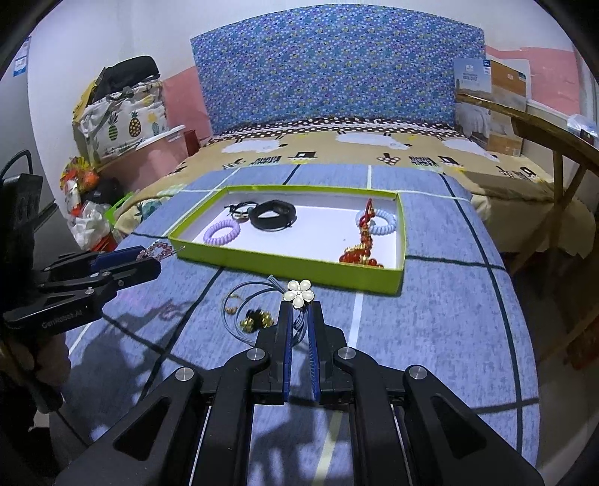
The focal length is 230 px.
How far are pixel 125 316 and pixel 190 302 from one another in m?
0.094

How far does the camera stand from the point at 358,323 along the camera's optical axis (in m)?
0.184

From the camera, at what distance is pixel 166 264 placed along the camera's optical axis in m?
0.276

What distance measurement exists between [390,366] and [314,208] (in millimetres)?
244

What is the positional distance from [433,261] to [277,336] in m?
0.208

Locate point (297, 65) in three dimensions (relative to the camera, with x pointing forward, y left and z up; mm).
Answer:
(1071, 6, 1136)

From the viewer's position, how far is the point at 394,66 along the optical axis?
3.137 feet

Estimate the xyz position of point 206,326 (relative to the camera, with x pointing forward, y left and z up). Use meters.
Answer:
(0.196, 0.086, -0.071)

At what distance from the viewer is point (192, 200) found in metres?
0.431

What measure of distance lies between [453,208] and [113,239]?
124.7cm

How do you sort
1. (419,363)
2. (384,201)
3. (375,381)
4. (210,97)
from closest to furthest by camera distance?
1. (375,381)
2. (419,363)
3. (384,201)
4. (210,97)

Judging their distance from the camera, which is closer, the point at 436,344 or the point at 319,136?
the point at 436,344

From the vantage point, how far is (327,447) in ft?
0.355

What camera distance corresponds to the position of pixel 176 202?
0.436m

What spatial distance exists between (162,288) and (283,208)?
19.4 centimetres

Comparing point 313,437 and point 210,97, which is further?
point 210,97

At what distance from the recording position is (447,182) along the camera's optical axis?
0.369m

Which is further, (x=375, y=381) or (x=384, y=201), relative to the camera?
(x=384, y=201)

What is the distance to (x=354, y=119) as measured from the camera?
1.236 metres

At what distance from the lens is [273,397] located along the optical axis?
66mm

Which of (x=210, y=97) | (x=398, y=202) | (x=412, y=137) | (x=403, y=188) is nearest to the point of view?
(x=398, y=202)

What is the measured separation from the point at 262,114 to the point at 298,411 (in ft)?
5.201

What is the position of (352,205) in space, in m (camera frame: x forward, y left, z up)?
(0.319, -0.078, 0.065)
